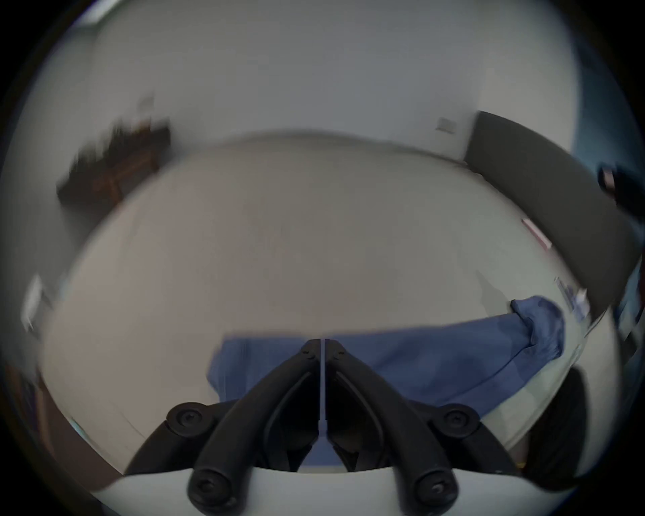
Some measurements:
**Question:** Say whether point (x=289, y=193) is located less than 90 centimeters from the camera that shot this.
**Answer:** Yes

**Question:** Given point (x=326, y=299) and point (x=239, y=378), return the one closer to the camera. Tell me briefly.
**Answer:** Pretty sure it's point (x=239, y=378).

**Question:** What's the spatial distance between point (x=410, y=246) and point (x=239, y=378) (cm)? Tell me briefly.
**Answer:** Straight line: 32.8 centimeters.

**Question:** closer one? point (x=418, y=320) / point (x=410, y=246)
Tell me briefly.
**Answer:** point (x=418, y=320)

**Question:** From the camera's point of view, is point (x=217, y=315) more than 9.3 centimeters away?
**Answer:** Yes

